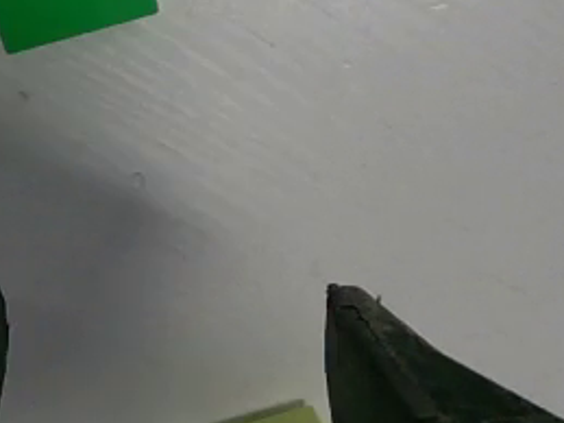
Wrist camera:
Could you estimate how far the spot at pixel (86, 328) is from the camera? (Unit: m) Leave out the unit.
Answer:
0.244
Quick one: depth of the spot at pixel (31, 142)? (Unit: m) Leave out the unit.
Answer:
0.224
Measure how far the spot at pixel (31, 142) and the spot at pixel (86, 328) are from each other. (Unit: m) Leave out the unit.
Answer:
0.057
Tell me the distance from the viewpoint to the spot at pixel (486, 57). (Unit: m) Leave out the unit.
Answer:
0.266
